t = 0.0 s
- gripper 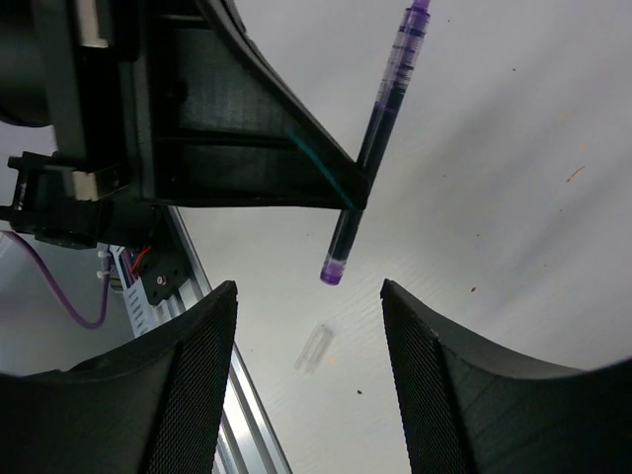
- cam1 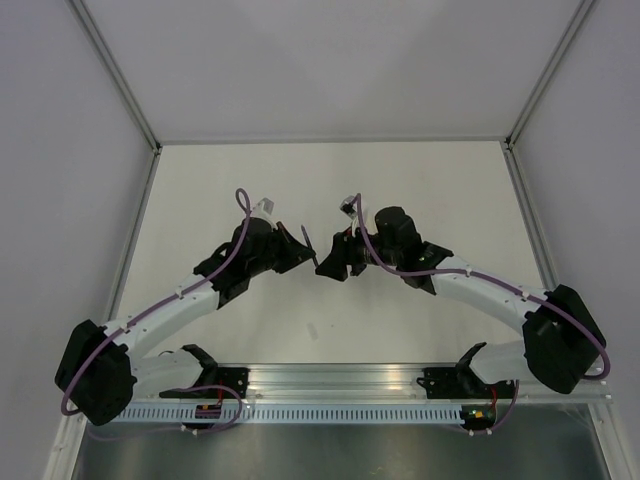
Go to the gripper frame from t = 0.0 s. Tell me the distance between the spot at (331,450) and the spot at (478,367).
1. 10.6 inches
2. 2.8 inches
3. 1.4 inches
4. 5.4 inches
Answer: 1
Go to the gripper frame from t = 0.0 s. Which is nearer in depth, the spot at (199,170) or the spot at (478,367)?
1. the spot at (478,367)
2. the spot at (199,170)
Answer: 1
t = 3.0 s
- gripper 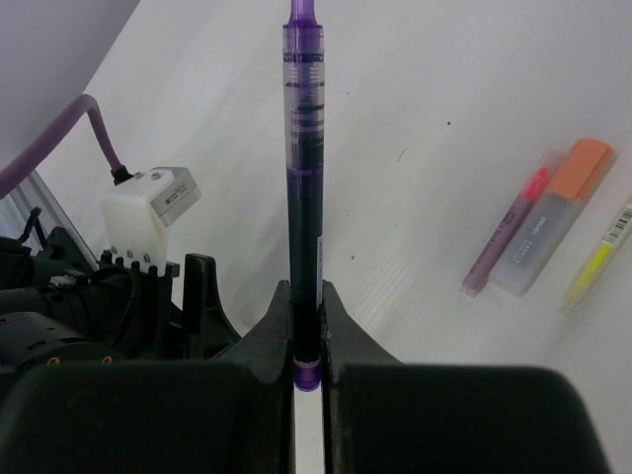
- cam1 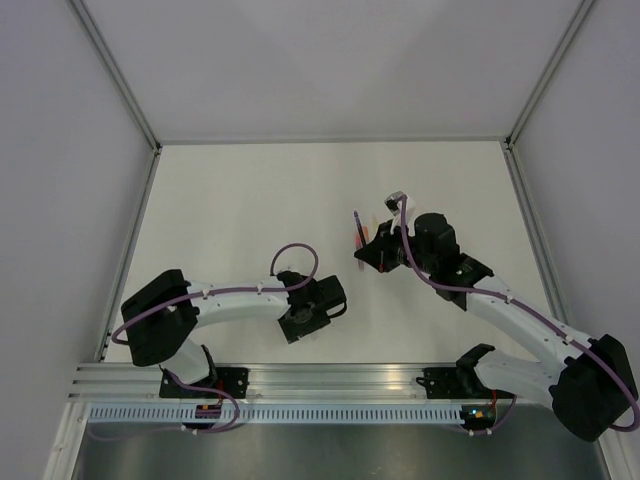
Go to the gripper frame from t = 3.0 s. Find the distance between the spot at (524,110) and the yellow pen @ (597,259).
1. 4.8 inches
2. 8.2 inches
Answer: 1
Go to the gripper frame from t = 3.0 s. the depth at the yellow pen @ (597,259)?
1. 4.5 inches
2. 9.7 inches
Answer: 2
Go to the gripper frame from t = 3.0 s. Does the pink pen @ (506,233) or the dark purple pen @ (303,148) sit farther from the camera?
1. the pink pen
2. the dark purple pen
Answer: 1
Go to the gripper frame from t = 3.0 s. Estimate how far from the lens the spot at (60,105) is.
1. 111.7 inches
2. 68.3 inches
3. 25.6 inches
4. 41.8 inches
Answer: 3
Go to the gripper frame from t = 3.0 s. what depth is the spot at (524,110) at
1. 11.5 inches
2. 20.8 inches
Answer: 1
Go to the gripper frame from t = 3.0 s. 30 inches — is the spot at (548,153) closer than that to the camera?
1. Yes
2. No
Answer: 1
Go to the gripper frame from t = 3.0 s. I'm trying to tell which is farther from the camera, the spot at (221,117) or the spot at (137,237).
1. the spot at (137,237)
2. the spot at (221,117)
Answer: 2
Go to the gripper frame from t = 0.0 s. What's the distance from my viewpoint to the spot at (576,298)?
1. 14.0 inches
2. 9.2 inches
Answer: 2
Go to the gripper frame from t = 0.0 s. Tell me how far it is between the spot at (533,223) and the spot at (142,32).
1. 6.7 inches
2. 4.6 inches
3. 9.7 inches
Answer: 3
